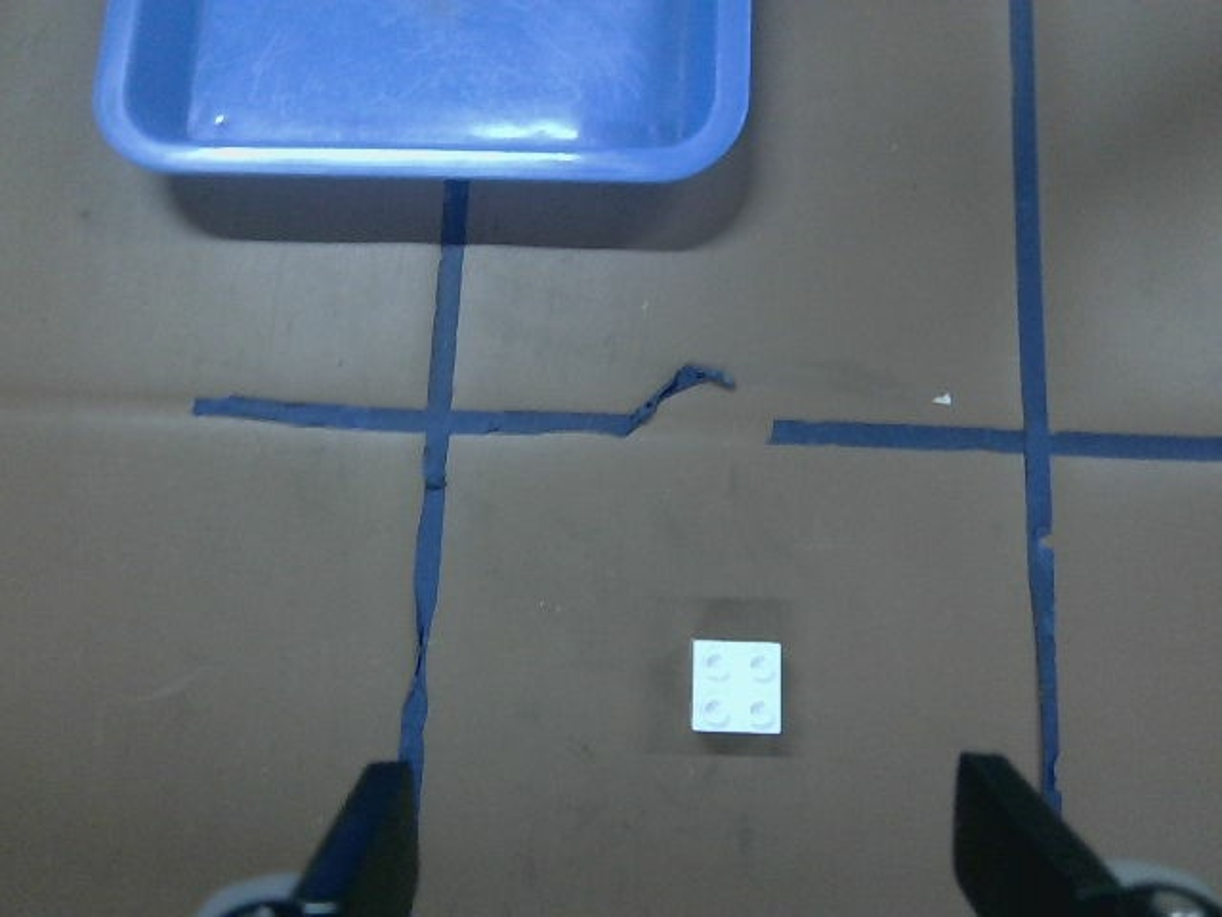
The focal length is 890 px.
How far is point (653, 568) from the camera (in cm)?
34.6
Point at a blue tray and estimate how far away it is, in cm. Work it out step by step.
Position in the image: (583, 90)
Edge pixels: (96, 90), (747, 90)
Size in pixels = 747 − 96 = 651 px
Real size ≈ 26.2 cm
Distance = focal length × real size ÷ size in pixels = 890 × 26.2 ÷ 651 = 35.8 cm
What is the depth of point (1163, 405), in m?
0.351
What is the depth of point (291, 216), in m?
0.376
